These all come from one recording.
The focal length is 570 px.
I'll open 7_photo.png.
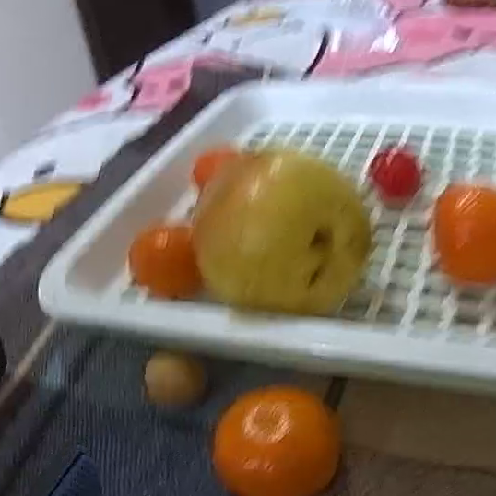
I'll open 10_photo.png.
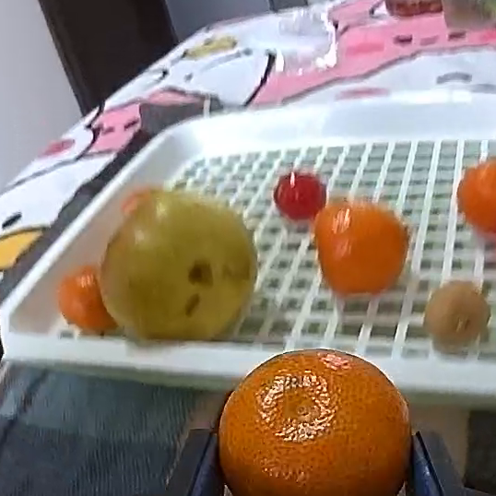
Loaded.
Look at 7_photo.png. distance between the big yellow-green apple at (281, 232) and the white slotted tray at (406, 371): 2.5 inches.
